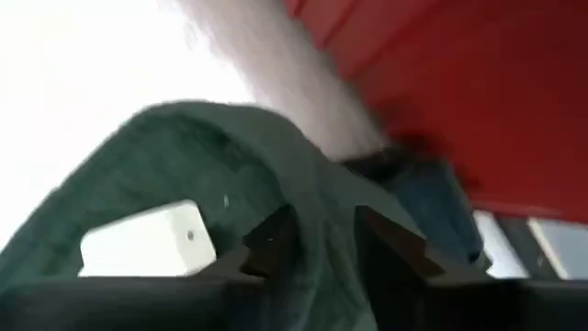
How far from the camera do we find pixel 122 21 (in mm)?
233

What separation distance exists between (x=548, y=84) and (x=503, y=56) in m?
0.024

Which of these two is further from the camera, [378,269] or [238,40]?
[238,40]

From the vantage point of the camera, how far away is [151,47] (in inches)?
9.37

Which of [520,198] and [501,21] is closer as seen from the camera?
[501,21]

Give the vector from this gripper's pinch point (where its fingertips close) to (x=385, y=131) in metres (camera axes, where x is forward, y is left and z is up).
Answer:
(0.176, -0.076, 0.052)

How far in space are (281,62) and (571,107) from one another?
20.3 cm

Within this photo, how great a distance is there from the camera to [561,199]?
18.5 centimetres

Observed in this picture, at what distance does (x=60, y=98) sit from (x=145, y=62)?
0.218ft

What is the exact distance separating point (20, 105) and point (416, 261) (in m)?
0.276

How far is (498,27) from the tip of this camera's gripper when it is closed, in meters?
0.120

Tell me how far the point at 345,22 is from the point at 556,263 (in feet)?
1.129

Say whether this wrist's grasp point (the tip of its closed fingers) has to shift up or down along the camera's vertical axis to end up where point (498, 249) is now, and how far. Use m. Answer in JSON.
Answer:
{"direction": "down", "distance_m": 0.070}

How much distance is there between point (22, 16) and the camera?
21.5 cm

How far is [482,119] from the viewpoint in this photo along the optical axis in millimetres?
184

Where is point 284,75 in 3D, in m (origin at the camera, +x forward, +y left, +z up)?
(0.268, 0.010, 0.082)

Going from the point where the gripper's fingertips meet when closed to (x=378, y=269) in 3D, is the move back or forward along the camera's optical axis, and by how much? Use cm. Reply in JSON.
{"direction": "back", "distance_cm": 2.5}

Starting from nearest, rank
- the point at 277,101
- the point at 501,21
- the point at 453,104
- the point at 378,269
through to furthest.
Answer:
1. the point at 378,269
2. the point at 501,21
3. the point at 453,104
4. the point at 277,101

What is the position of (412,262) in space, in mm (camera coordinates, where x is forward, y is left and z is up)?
(65, -26, -21)

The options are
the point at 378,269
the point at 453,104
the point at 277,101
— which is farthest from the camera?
the point at 277,101

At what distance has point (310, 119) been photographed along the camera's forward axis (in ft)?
0.893

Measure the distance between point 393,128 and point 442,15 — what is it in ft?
0.400

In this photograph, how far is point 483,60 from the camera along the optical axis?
153mm

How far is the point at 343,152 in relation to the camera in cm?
27.9

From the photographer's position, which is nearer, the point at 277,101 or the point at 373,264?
the point at 373,264

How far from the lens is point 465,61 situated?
0.161 meters

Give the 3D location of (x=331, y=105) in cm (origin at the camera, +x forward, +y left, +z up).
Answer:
(27.9, -3.3, 5.8)
